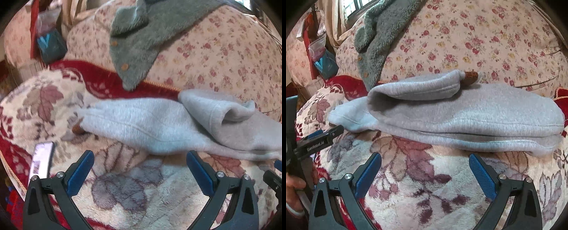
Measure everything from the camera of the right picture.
Input: How much is the distance from the pants seen at x=462, y=113 to the brown tag seen at x=470, y=78?
a: 16.0 cm
b: 8.9 cm
Output: b
Input: Estimate the camera's range to the brown tag seen at x=470, y=78.
a: 10.6 cm
b: 21.3 cm
c: 5.2 cm
d: 42.8 cm
Output: b
Input: How far is the pants seen at x=462, y=113 from me, looking through this camera?
a: 19.4 cm
b: 34.5 cm
Output: a
Input: At what distance from the camera does the spot at x=403, y=32 appear?
a: 20.3 cm
b: 54.3 cm
c: 88.7 cm
d: 33.2 cm
Output: d
Input: Which is the closer of the two, the spot at x=422, y=190 or the spot at x=412, y=36?
a: the spot at x=412, y=36
b: the spot at x=422, y=190
Output: b
Input: What is the direct line distance between the spot at x=457, y=101 and the spot at x=412, y=36?
a: 21.5 cm
b: 14.2 cm
c: 32.4 cm
Output: c
